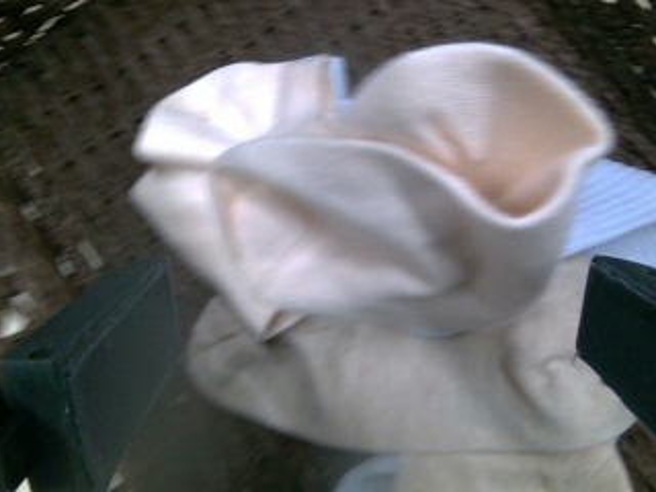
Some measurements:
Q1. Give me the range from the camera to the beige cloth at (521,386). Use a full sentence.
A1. The camera is separated from the beige cloth at (521,386) by 15.2 cm.

